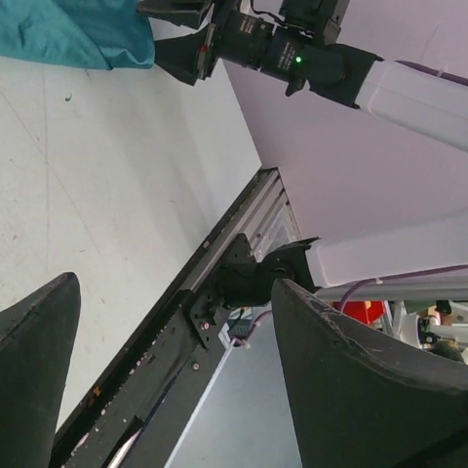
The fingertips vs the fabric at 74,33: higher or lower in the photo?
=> lower
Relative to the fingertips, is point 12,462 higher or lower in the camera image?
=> lower
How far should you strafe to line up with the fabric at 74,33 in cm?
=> 10.2 left
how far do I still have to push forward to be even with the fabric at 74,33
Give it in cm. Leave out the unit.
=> 34.1
